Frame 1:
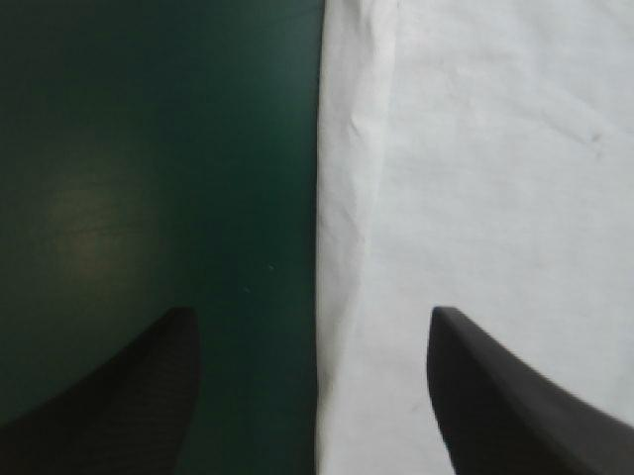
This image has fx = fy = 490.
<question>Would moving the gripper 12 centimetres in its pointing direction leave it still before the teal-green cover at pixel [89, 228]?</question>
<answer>nope</answer>
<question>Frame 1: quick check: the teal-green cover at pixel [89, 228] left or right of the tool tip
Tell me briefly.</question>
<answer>From what I can see, left.</answer>
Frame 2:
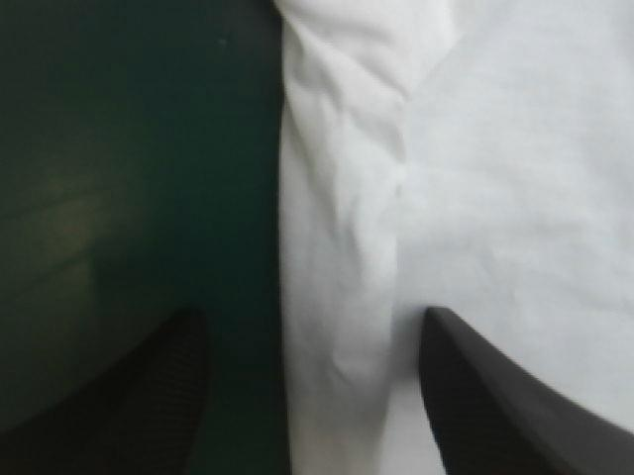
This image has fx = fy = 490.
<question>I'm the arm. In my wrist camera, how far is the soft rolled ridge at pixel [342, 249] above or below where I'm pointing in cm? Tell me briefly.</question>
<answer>Roughly 2.6 centimetres up.</answer>
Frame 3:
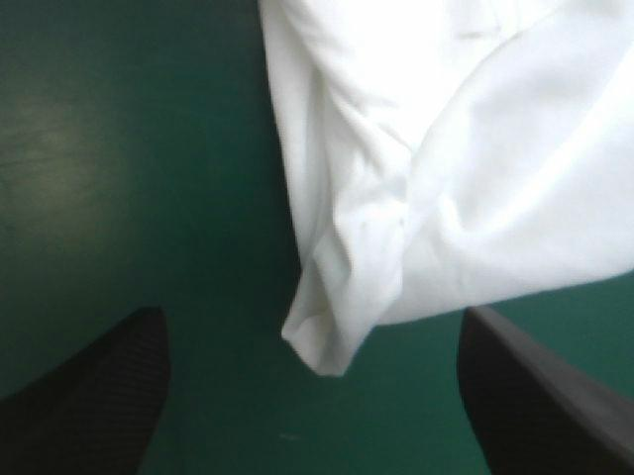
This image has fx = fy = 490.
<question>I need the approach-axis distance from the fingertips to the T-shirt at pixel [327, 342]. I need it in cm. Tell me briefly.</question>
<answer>Close to 1.5 centimetres.</answer>
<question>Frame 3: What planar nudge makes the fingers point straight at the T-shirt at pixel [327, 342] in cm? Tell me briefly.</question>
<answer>Move 0.3 centimetres to the right and 1.1 centimetres down.</answer>
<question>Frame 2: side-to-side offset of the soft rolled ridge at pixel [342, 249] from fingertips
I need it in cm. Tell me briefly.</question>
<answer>0.5 centimetres to the right or so.</answer>
